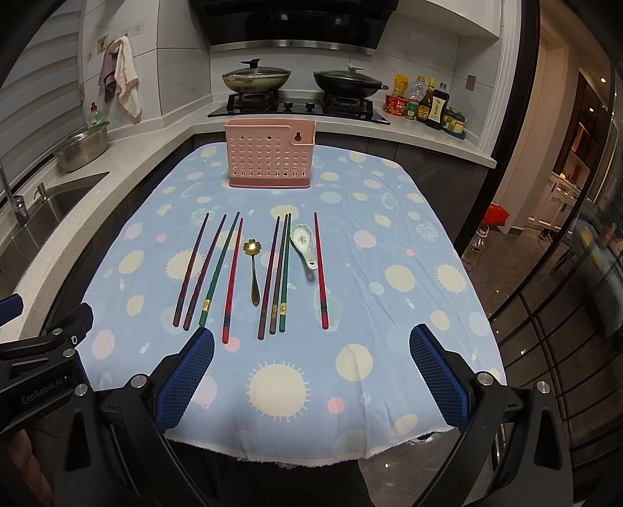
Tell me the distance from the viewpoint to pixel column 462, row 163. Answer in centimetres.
85.6cm
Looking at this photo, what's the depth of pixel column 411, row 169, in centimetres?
90.1cm
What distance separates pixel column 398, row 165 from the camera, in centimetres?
67.6cm
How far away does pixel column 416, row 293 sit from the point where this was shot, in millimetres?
344mm
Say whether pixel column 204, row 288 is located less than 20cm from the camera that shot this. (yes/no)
no
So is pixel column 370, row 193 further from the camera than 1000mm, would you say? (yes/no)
no
